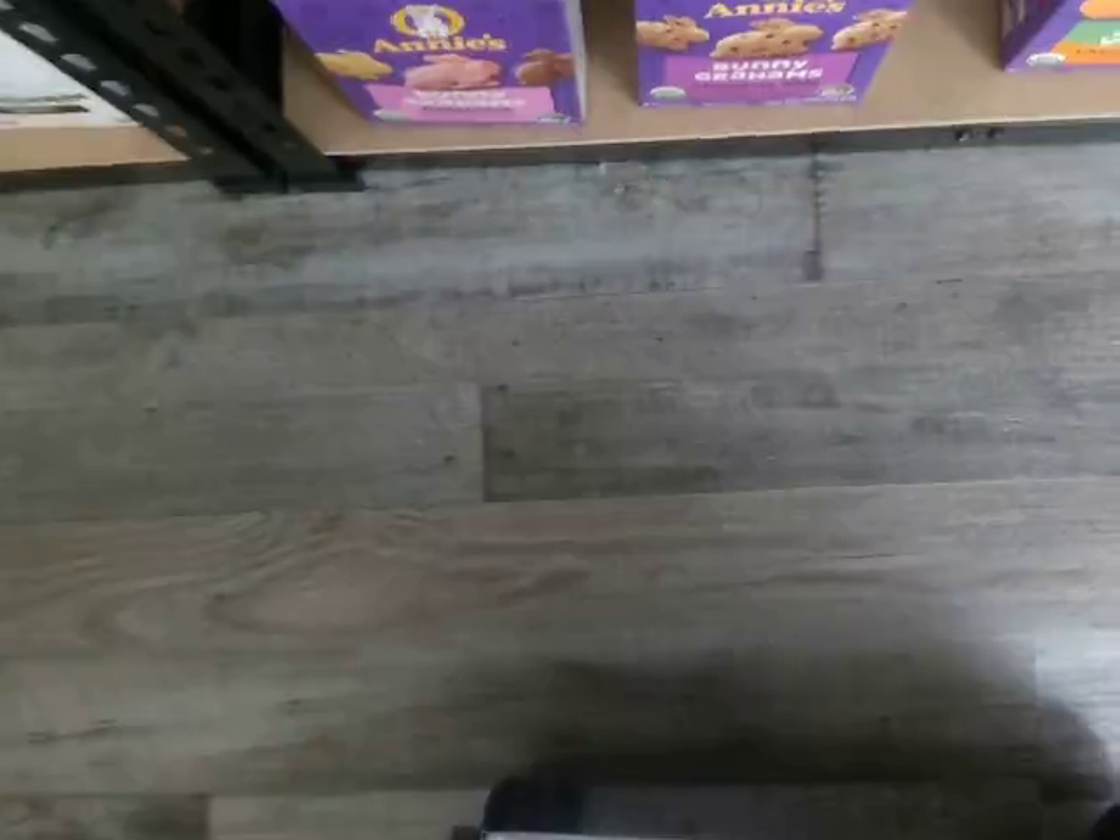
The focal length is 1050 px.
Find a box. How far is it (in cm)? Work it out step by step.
Position in the image: (706, 51)
Opposite edges: (639, 53), (886, 53)
Span in pixels = 886 - 639 = 247 px
True span ≈ 13.7 cm
Distance = focal length × true span / span in pixels = 1050 × 13.7 / 247 = 58.2 cm
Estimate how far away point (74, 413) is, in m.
0.770
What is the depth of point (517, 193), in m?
0.753
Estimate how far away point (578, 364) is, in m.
0.742
